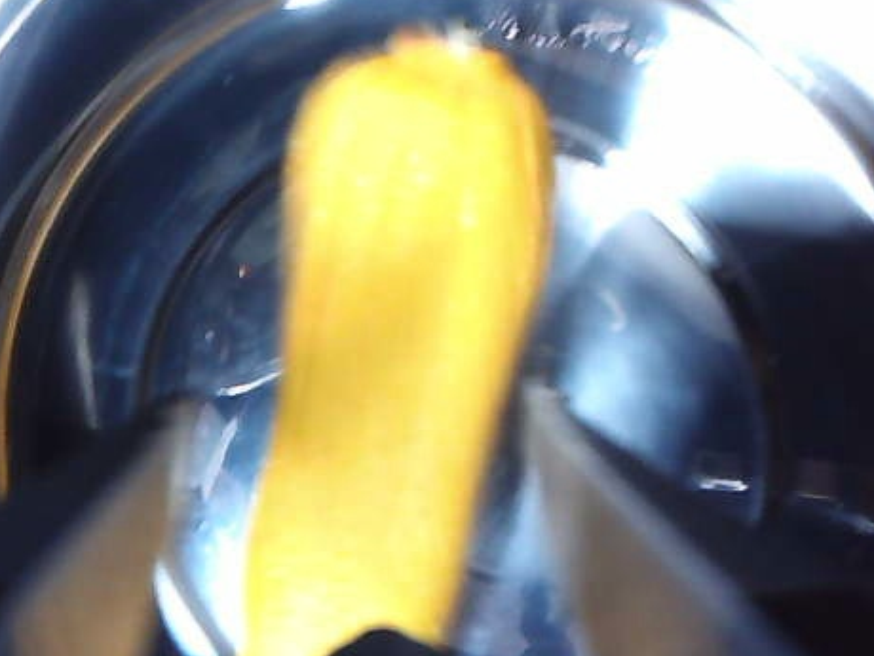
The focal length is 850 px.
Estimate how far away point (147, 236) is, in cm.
17.6
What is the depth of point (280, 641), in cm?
12.5
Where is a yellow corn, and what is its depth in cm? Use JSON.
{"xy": [405, 343], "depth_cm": 12.4}
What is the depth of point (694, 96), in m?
0.15
